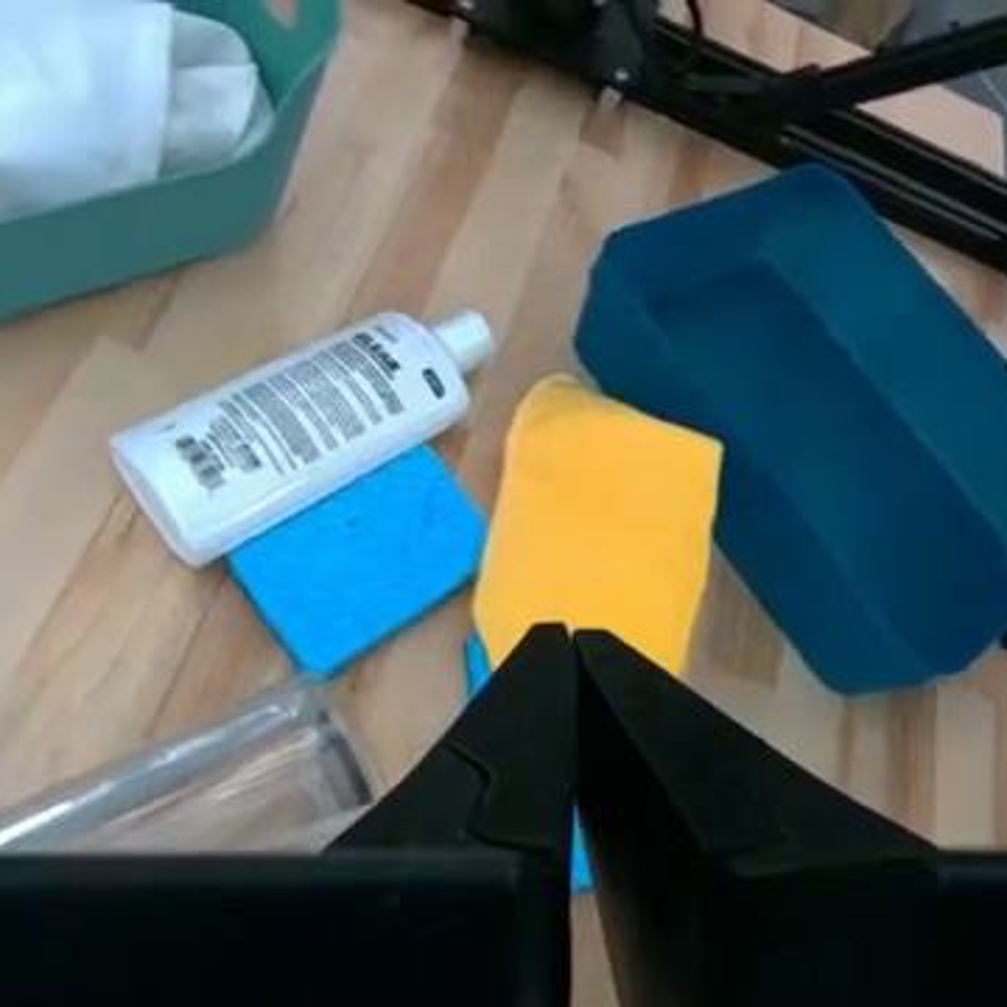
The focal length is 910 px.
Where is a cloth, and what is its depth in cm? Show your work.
Pixel: (597, 549)
Edge pixels: (495, 512), (708, 557)
Apparent span = √((708 - 495)² + (557 - 512)²) = 218 px
Real span ≈ 9.7 cm
Distance = focal length × real span / apparent span = 910 × 9.7 / 218 = 40.5 cm
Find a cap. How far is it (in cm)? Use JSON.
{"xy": [468, 334], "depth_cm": 43.8}
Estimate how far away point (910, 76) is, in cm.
54.0
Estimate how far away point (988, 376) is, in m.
0.487
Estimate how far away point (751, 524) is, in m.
0.423
